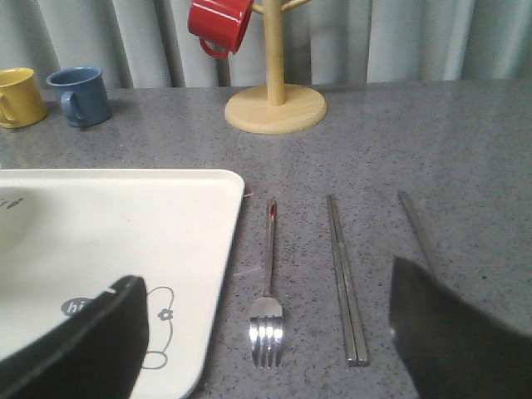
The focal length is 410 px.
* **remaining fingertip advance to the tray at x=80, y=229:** 27 cm
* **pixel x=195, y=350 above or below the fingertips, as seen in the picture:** Below
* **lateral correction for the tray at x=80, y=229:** Left
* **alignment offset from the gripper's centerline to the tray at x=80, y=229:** Left 18 cm; down 11 cm
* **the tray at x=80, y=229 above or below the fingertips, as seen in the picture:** Above
